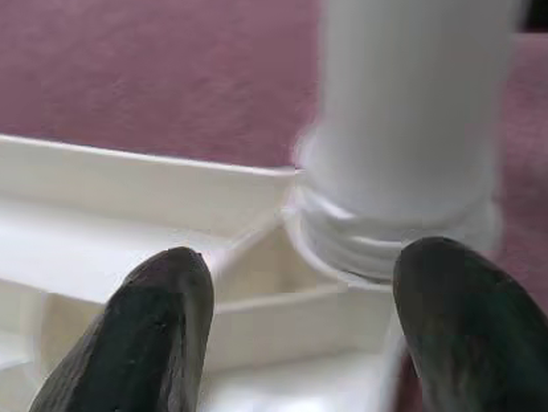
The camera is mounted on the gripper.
(1) Distance of pixel x=223, y=126 from the lens? A rough figure will do.
Solution: around 237 millimeters
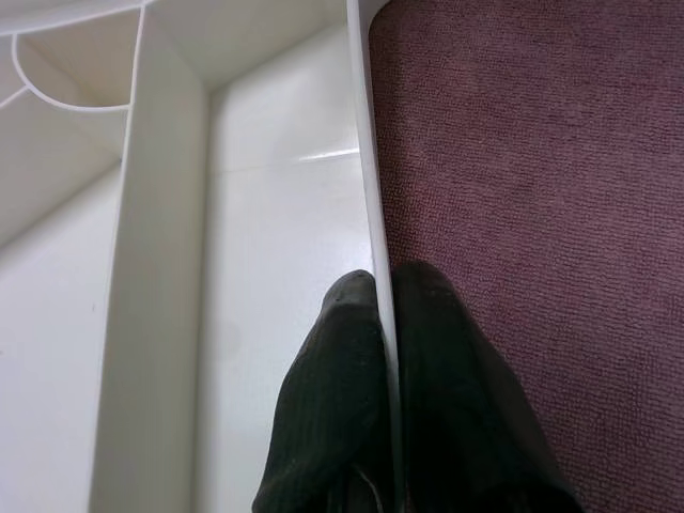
(2) Distance of pixel x=526, y=139 from the lens? A rough figure will do.
Solution: around 130 millimeters
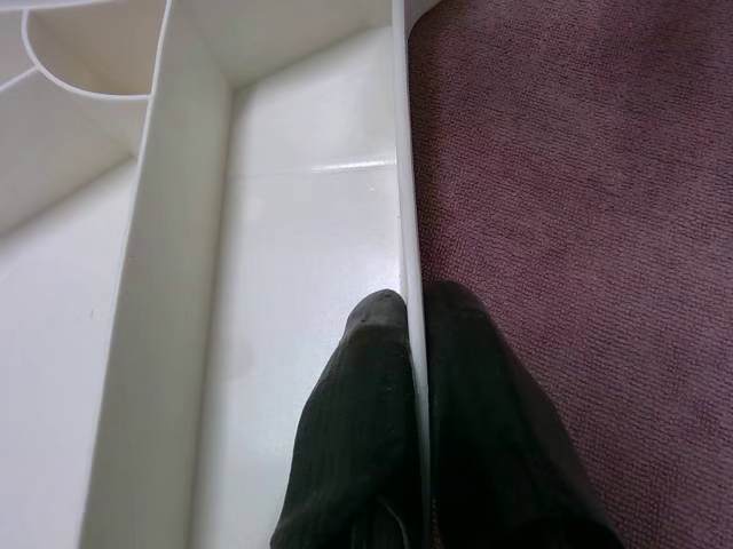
(3) Distance of pixel x=527, y=267 from the lens? A rough figure will do.
Solution: around 115 millimeters
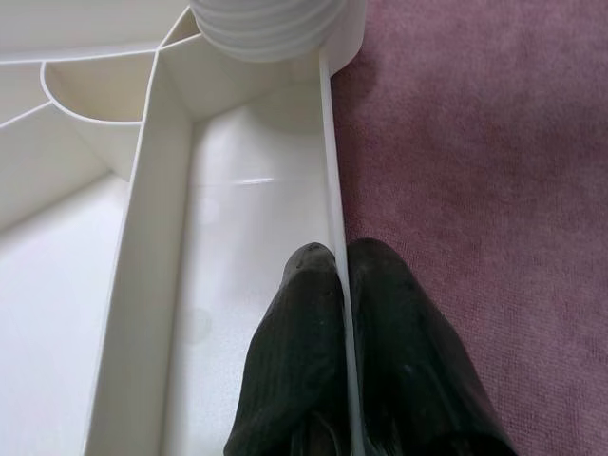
(4) Distance of pixel x=188, y=174 from the lens? A rough figure will do.
Solution: around 167 millimeters
